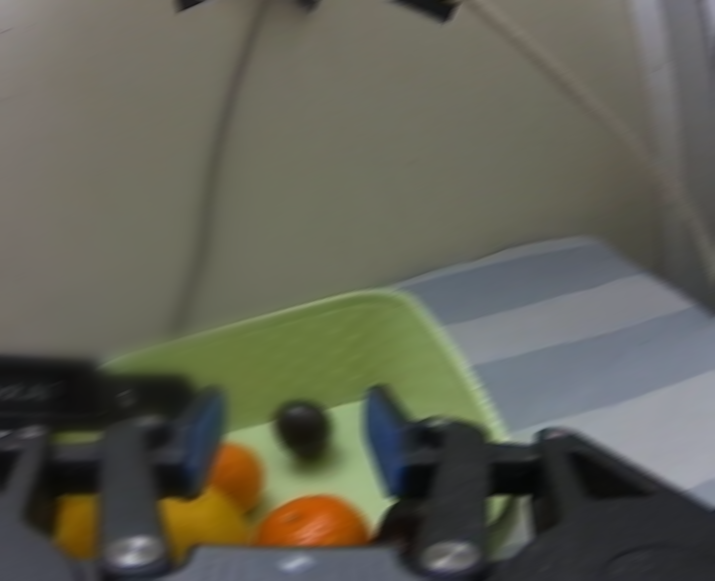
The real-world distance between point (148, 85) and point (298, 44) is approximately 118 millimeters.
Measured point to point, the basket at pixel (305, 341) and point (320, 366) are 15 millimeters apart.
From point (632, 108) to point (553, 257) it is 152 millimeters.
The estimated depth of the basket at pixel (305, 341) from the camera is 258 millimeters.
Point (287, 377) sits 261 millimeters from the camera.
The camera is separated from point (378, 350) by 250 millimeters.
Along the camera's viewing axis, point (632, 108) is 386 millimeters out.
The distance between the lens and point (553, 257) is 377 millimeters.
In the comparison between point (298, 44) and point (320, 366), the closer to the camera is point (320, 366).
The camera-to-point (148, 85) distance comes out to 361 millimeters.
